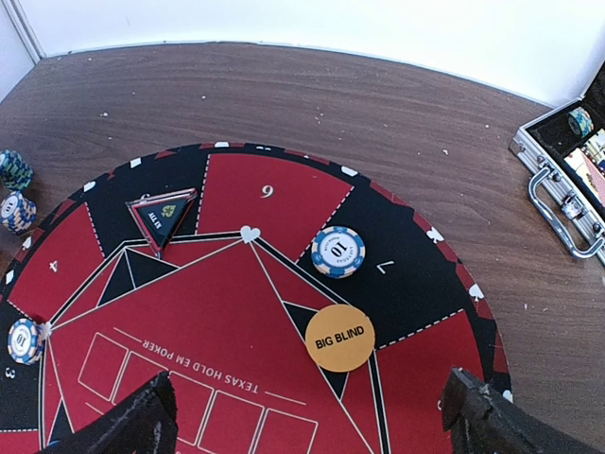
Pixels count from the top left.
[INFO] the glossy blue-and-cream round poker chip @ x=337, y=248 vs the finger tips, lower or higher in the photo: Higher
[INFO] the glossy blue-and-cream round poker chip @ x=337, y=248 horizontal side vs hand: Right
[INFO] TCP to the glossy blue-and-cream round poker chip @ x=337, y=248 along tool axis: 6 inches
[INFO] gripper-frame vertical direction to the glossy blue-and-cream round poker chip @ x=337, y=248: Down
